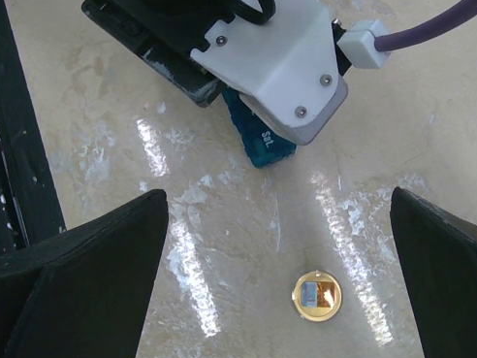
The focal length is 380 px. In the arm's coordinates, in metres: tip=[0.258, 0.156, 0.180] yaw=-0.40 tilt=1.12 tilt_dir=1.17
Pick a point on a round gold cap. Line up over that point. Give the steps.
Round gold cap: at (316, 296)
Spot straight below the gripper: (281, 223)
Gap right in the image ~ 0.028 m
Gap up in the image ~ -0.056 m
Image right, in the arm's axes = (cos(yaw), sin(yaw)) = (cos(-0.40), sin(-0.40)) = (0.921, -0.389)
Image up, in the arm's axes = (-sin(yaw), cos(yaw)) = (0.389, 0.921)
Move = gap right * image right + gap up * image up = 0.028 * (0.921, -0.389) + (-0.056) * (0.389, 0.921) = (0.004, -0.062) m
Goal = tip + move = (0.258, 0.156) + (0.004, -0.062) = (0.262, 0.094) m
Distance to move = sqrt(0.004**2 + (-0.062)**2) = 0.062 m
Lined up before moving (within 0.02 m)? 0.062 >= 0.02, so no
